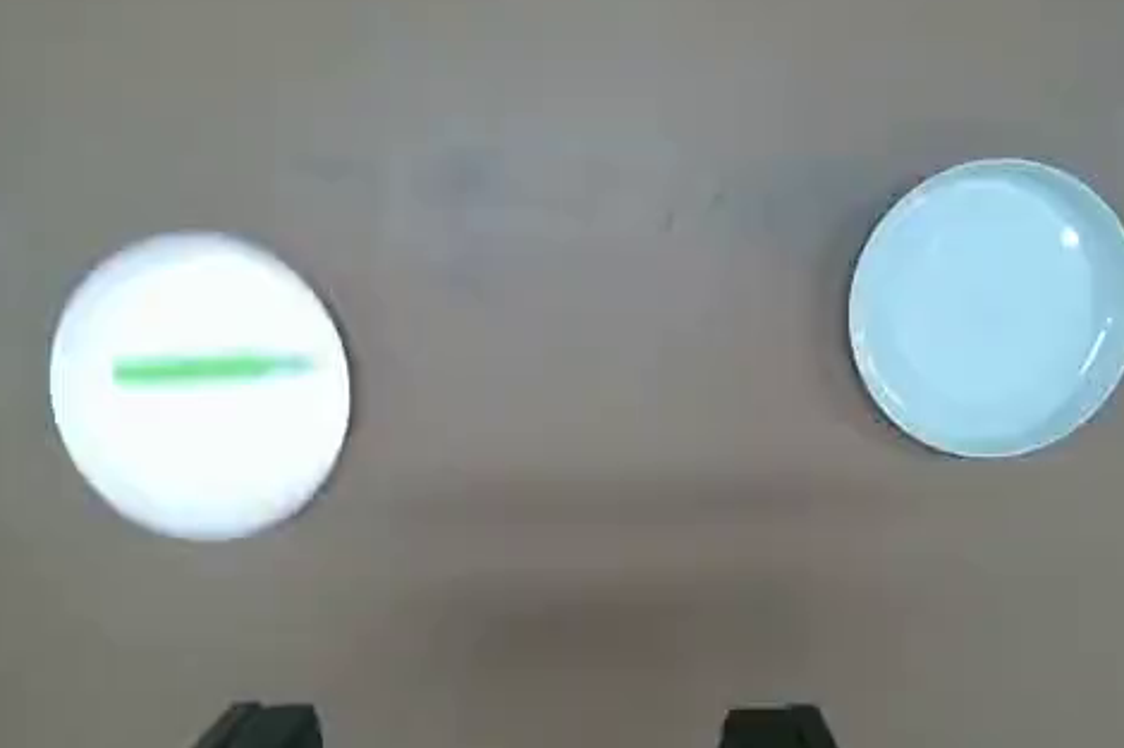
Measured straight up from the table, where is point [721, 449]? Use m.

~0.000m

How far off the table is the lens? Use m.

~0.590m

